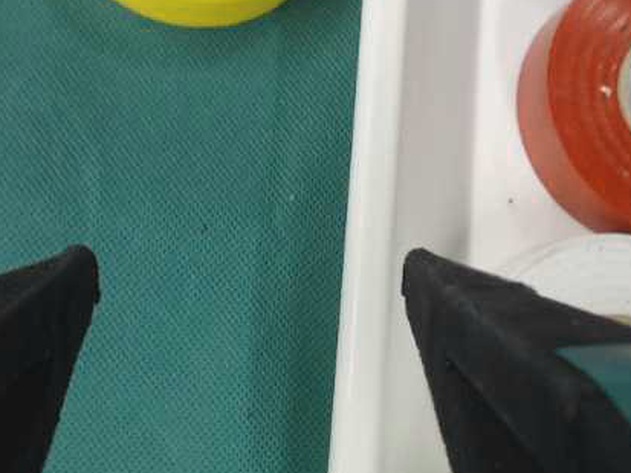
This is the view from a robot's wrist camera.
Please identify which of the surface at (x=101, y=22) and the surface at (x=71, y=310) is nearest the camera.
the surface at (x=71, y=310)

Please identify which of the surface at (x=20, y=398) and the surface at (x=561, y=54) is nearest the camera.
the surface at (x=20, y=398)

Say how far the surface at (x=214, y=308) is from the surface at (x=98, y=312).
2.8 cm

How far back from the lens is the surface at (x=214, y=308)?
24.4 cm

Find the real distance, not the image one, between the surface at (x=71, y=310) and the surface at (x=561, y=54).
14.9 cm

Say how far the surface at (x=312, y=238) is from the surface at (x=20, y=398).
13.1 cm

